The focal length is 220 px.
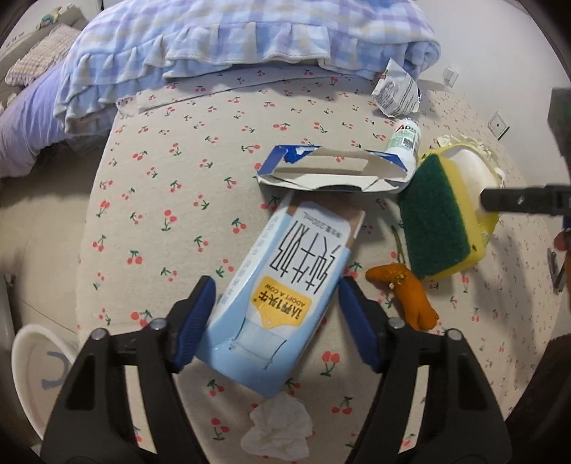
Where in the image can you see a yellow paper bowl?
(468,171)

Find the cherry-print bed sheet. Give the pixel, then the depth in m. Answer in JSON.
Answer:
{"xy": [171, 186], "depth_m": 0.171}

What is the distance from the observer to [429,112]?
0.912 feet

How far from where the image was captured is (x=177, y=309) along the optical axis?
81mm

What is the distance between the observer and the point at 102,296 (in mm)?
122

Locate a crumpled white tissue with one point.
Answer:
(277,432)

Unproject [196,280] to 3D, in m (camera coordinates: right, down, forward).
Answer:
(-0.054, 0.037, 0.138)

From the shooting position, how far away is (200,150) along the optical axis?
0.629ft

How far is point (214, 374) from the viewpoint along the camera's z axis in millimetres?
110

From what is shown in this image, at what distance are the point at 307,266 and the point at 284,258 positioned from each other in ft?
0.04

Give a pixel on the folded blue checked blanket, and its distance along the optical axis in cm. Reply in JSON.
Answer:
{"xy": [250, 39], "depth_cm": 19.5}

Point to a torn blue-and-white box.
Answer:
(332, 173)

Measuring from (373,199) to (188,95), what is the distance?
0.830 feet

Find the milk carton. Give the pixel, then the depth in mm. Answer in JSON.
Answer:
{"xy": [286, 286], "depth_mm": 106}

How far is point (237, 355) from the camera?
0.09 m

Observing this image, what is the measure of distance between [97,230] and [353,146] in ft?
0.85

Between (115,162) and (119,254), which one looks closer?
(119,254)

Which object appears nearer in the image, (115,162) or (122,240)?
(122,240)

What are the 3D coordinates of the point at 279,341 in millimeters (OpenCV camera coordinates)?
(1, 55, 93)

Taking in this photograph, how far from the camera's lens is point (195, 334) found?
7.9 centimetres

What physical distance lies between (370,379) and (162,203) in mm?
206

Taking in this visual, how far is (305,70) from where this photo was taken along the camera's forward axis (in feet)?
0.84

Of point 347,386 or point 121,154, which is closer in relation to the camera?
point 347,386
